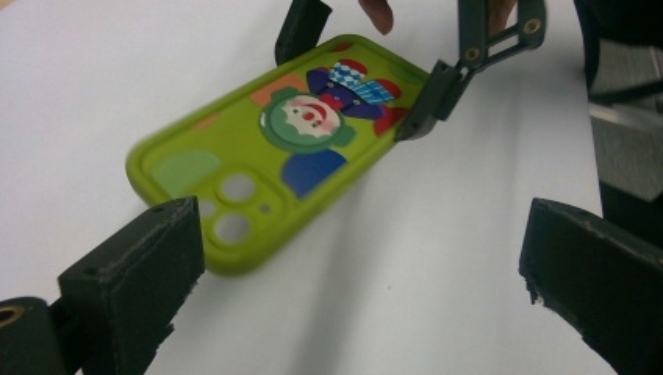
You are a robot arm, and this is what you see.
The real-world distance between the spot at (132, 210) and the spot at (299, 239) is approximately 0.103 m.
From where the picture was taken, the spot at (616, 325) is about 0.066 m away.
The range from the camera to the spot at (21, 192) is 0.206 m.
